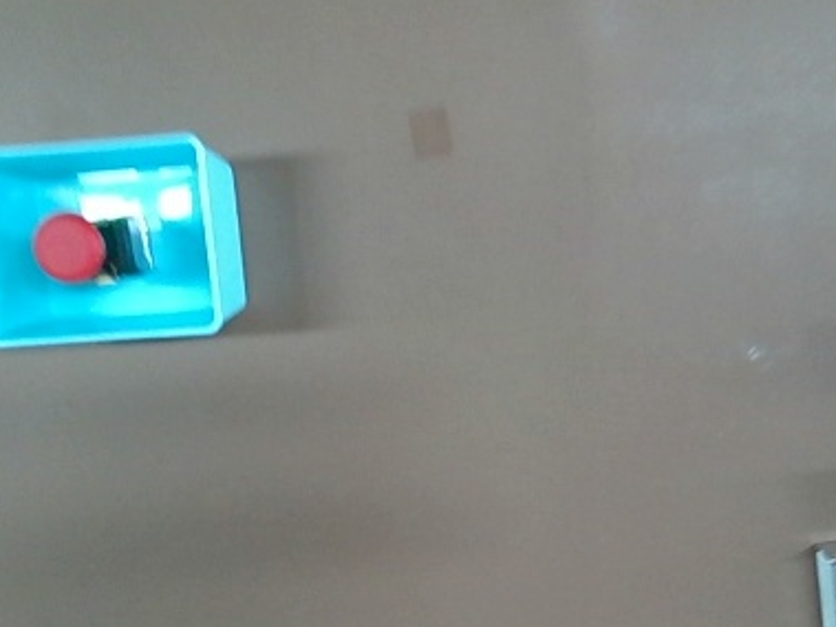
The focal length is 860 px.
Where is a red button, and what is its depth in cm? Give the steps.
Pixel: (69, 243)
Edges: (34, 248), (104, 248)
Size in the image = 104 - 34 = 70 px
Physical size ≈ 3.8 cm
Depth = focal length * physical size / size in the image = 860 * 3.8 / 70 = 46.7 cm
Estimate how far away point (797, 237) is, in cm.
53.1
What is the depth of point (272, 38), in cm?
52.1
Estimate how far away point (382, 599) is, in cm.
57.4
